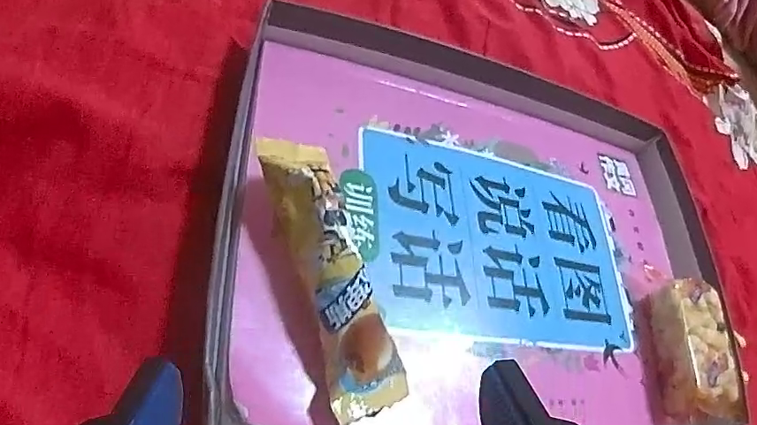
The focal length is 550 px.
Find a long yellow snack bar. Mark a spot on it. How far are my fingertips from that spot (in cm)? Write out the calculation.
Where the fingertips would meet: pixel (334, 367), depth ~ 13.1 cm
Long yellow snack bar: pixel (363, 363), depth ~ 19.7 cm
Ahead = object depth - fingertip depth = 19.7 - 13.1 = 6.6 cm
Right of the fingertips ~ 1.1 cm
Down from the fingertips ~ 1.6 cm
Straight-line distance = sqrt(ahead**2 + right**2 + down**2) = sqrt(6.6**2 + 1.1**2 + 1.6**2) = 6.9 cm
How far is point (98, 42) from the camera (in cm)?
24.3
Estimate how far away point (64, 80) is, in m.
0.221
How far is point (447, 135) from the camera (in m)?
0.306
